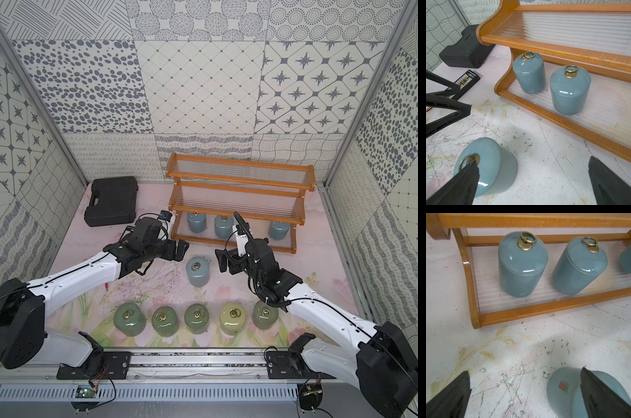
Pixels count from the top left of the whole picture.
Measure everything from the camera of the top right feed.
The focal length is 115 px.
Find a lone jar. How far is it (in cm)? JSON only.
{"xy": [485, 165], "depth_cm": 17.2}
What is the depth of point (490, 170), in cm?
16.9
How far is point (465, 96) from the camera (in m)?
0.404
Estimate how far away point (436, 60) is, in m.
0.597
